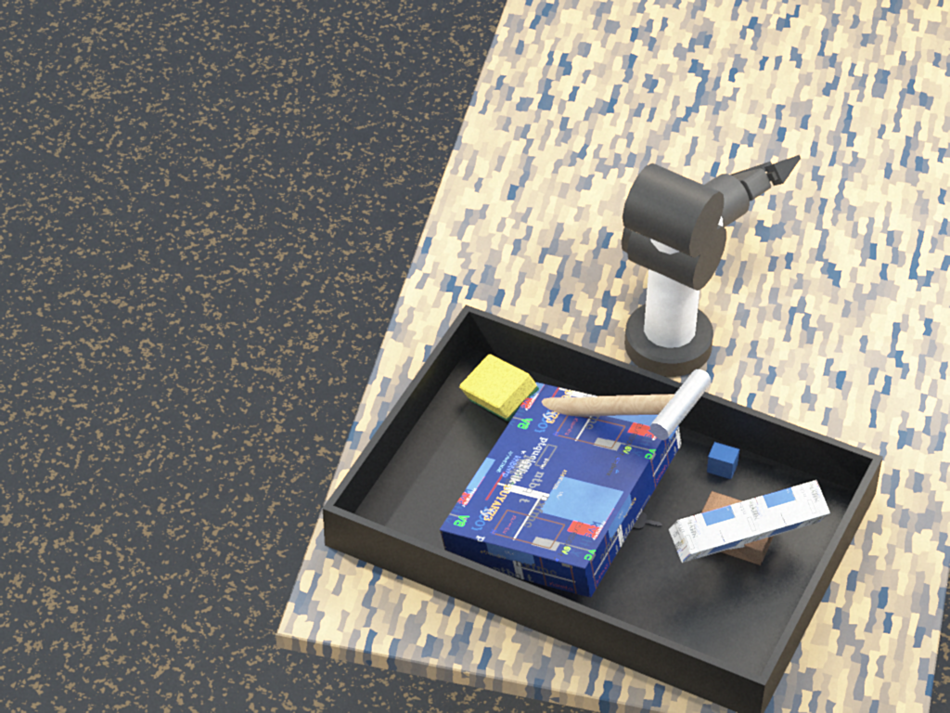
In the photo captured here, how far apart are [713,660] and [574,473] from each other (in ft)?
1.083

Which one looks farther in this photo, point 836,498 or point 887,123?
point 887,123

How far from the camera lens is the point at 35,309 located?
15.417 ft

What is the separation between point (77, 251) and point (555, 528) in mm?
1919

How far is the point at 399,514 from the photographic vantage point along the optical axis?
10.680 ft

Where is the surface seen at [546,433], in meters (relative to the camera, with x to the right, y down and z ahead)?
(0.093, 0.099, 3.267)

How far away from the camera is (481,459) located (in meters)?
3.320

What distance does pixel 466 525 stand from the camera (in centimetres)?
316.8

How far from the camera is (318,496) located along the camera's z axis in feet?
14.420

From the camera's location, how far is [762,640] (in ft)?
10.242

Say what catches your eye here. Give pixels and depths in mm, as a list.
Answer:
- block (723, 460): 3279 mm

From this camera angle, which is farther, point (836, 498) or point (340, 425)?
point (340, 425)

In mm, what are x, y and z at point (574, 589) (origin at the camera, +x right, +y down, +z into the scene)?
(124, 289, 3122)

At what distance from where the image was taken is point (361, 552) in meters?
3.196

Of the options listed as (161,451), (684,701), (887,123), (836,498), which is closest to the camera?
(684,701)

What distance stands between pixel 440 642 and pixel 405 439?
0.334 metres

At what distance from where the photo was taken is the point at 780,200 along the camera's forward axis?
366.2 centimetres

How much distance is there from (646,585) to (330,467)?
4.426 feet
